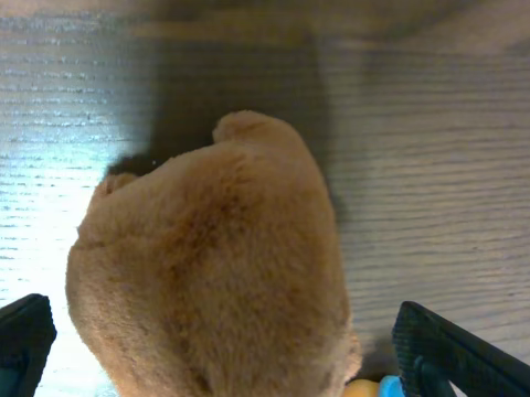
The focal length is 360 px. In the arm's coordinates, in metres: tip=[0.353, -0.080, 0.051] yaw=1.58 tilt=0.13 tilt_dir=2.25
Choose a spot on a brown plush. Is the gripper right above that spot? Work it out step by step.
Brown plush: pixel (210, 309)
Going straight down, the gripper lands at: (216, 328)
Error right in the picture: about -0.003 m
Error up in the picture: about 0.013 m
Picture right, in the arm's axes = (cos(yaw), sin(yaw)) = (cos(1.58), sin(1.58)) = (-0.009, 1.000)
Picture up, in the arm's axes = (-sin(yaw), cos(yaw)) = (-1.000, -0.009)
Move = error right * picture right + error up * picture up = -0.003 * (-0.009, 1.000) + 0.013 * (-1.000, -0.009) = (-0.013, -0.003) m
Goal = tip + move = (0.353, -0.080) + (-0.013, -0.003) = (0.340, -0.083) m
Length of the move = sqrt((-0.013)^2 + (-0.003)^2) = 0.013 m
Lined up (within 0.02 m)? 0.013 < 0.02, so yes
